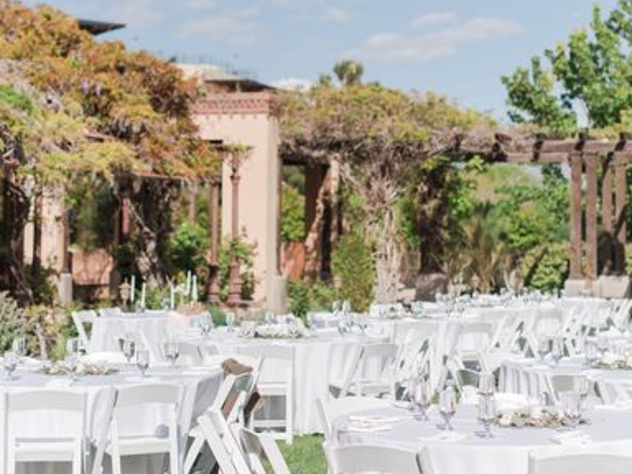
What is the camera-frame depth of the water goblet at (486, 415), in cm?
535.9
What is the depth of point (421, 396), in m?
5.742
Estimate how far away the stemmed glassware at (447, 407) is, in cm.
550.8
